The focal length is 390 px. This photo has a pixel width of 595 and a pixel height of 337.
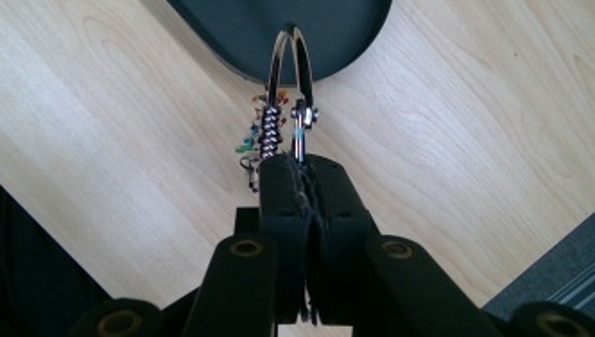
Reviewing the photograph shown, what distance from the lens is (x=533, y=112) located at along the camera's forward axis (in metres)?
0.348

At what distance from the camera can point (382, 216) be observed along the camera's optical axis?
0.339 metres

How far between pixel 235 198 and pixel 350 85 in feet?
0.431

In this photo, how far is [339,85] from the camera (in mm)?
321

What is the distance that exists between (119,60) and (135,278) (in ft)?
0.586

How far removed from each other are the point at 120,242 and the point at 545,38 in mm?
393

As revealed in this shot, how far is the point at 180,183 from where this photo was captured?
0.311 m

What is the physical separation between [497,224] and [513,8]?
18.3cm

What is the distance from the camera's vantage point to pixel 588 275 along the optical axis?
1236 mm

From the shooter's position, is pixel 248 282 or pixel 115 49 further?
pixel 115 49

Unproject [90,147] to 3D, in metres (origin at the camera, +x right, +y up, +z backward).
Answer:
(-0.166, 0.017, -0.299)

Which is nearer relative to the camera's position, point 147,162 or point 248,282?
point 248,282

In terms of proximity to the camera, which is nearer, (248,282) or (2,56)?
(248,282)

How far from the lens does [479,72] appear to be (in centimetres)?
33.7

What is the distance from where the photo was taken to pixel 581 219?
14.42 inches

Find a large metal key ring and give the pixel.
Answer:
(294, 79)

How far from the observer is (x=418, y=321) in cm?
5.6

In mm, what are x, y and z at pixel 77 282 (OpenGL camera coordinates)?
(-192, -100, -323)
